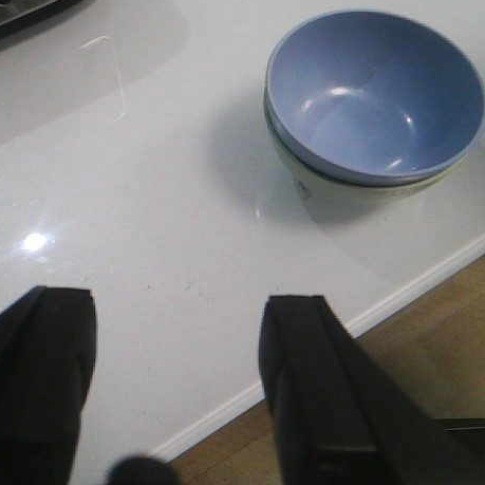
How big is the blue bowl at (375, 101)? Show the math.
Physical span ≈ 13.1 cm
Opposite edges: (265, 98), (484, 98)
Span in the image = 484 - 265 = 219 px
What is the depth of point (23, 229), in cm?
37.5
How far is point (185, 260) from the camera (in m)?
0.353
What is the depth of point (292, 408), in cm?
8.5
